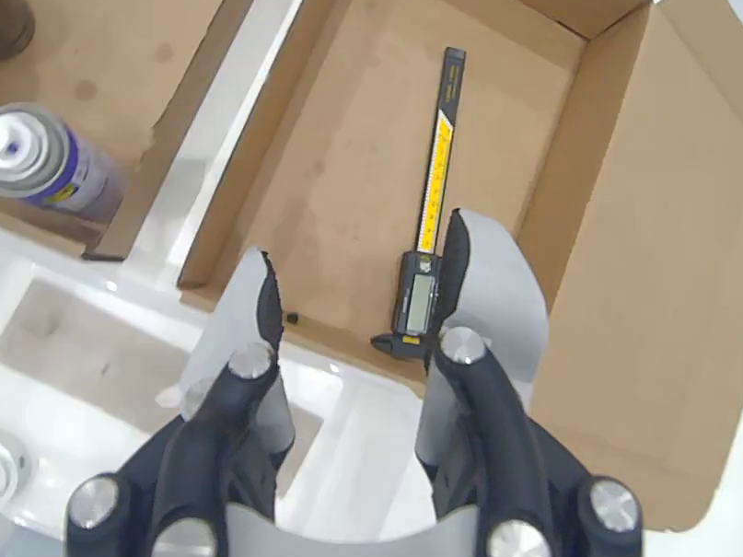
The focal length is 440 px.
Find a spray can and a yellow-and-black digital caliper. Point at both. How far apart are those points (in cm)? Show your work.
Spray can: at (23, 152), depth ≈ 18.7 cm
Yellow-and-black digital caliper: at (416, 296), depth ≈ 31.2 cm
Difference across the image ≈ 20.2 cm
Depth difference = 31.2 - 18.7 = 12.5 cm
Total distance = √(difference across the image² + depth difference²) = √(20.2² + 12.5²) = 23.8 cm
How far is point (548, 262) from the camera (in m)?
0.296
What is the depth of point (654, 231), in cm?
31.6
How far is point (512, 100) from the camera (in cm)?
34.7
